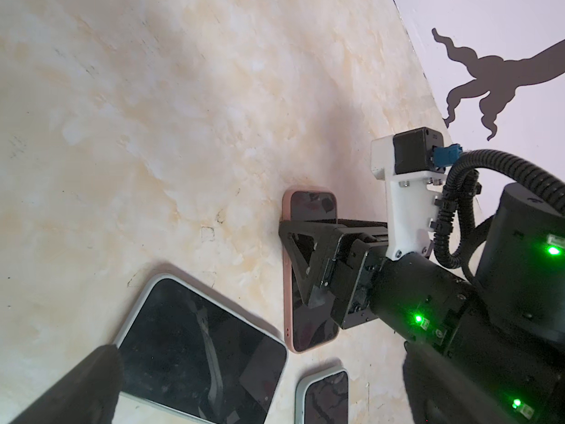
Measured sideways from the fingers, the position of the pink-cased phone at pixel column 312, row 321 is 0.05 metres right.
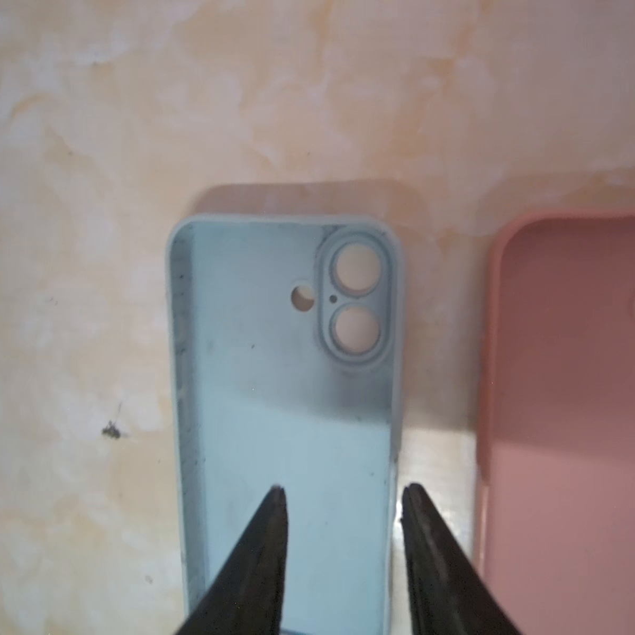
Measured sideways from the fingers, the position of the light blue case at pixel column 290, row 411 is 0.02 metres left.
